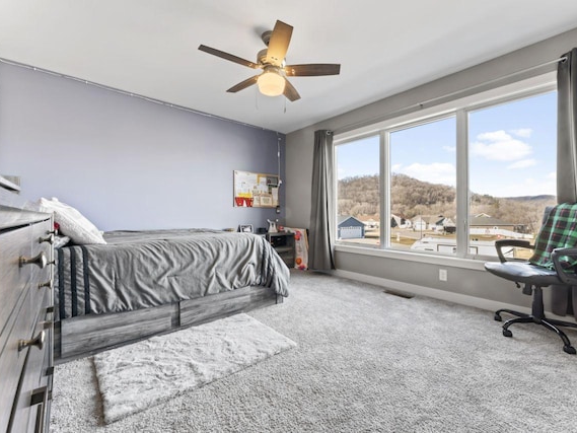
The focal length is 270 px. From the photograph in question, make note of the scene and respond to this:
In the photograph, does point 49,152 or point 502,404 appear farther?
point 49,152

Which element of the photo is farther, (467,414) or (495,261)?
(495,261)

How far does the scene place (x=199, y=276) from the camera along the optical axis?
2304 millimetres

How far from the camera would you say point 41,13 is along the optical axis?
2.16 meters

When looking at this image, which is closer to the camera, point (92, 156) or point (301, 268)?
point (92, 156)

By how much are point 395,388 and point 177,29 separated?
3.04 metres

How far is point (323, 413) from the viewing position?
1.30 metres

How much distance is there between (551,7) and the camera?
1.92m

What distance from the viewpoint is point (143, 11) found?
2105 mm

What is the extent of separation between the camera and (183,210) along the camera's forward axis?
397cm

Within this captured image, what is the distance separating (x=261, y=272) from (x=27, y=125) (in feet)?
9.32

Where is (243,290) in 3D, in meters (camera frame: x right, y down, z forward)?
(-0.42, 0.71, 2.61)

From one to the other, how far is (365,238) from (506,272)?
79.5 inches

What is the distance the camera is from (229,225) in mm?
4459

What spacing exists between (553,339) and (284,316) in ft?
6.86

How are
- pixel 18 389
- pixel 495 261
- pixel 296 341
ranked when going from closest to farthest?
pixel 18 389 < pixel 296 341 < pixel 495 261

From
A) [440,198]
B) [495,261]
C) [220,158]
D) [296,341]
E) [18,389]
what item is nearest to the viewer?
[18,389]

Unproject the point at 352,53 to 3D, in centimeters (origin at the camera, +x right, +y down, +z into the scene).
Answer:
(62, -156, 256)

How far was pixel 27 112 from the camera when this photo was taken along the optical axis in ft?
9.60

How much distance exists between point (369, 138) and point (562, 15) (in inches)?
83.3

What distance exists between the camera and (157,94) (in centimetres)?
353

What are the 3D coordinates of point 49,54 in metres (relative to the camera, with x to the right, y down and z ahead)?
(-2.26, -1.54, 2.69)

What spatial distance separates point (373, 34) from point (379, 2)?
354 mm
